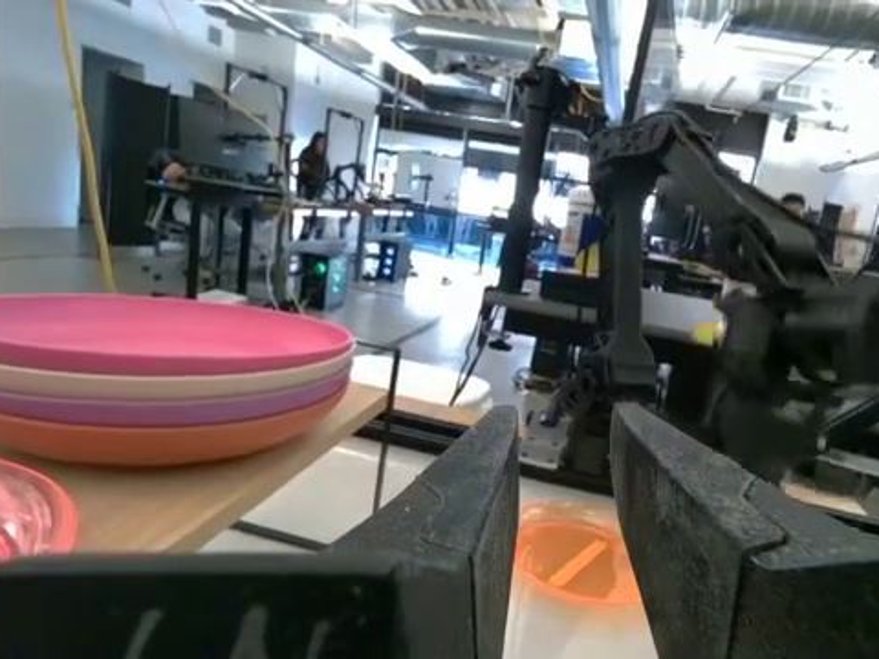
the red plate at (110, 335) z-depth - 348mm
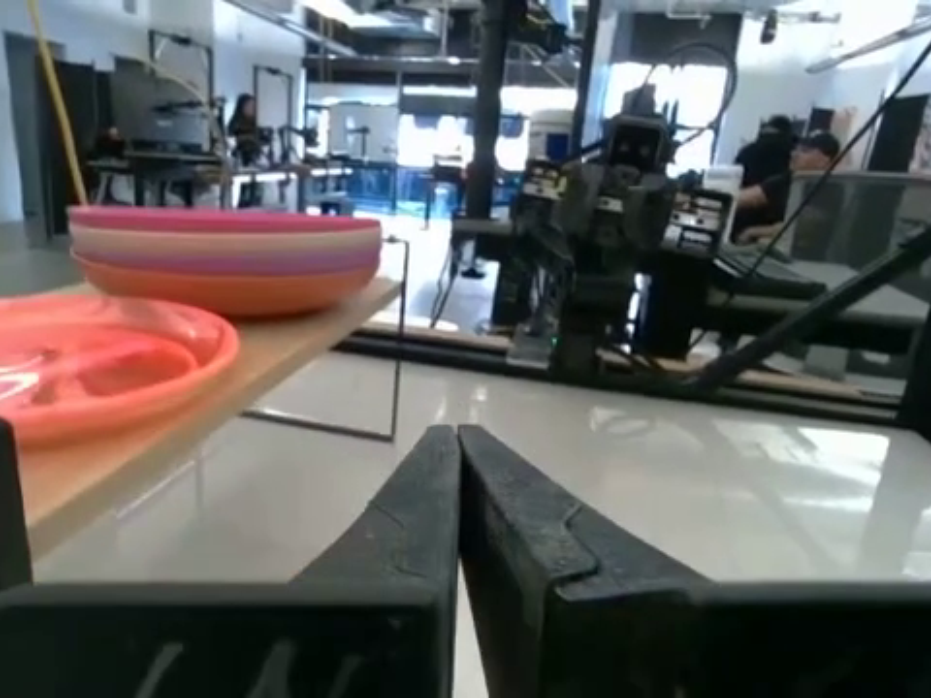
the small translucent orange-red divided plate at (74, 365) z-depth - 268mm
